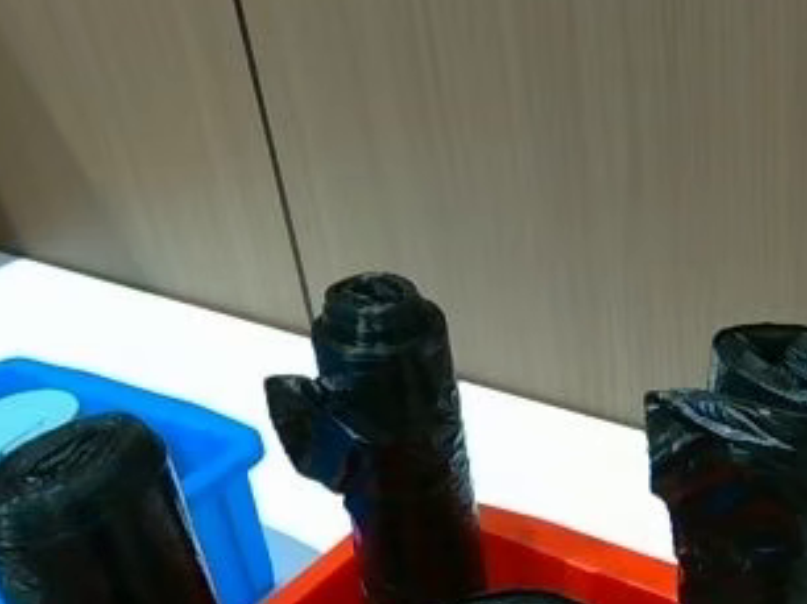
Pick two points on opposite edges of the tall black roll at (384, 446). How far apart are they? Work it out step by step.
Physical span ≈ 5.0 cm
Opposite edges: (294, 463), (463, 433)
Span in the image = sqrt((463 - 294)^2 + (463 - 433)^2) = 172 px
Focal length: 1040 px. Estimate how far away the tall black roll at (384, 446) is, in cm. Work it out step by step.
Depth = focal length * physical span / span in the image = 1040 * 5.0 / 172 = 30.2 cm
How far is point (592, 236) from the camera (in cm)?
48.5
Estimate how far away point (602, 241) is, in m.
0.484
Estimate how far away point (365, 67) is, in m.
0.520
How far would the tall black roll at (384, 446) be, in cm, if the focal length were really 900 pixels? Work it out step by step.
Depth = focal length * physical span / span in the image = 900 * 5.0 / 172 = 26.2 cm
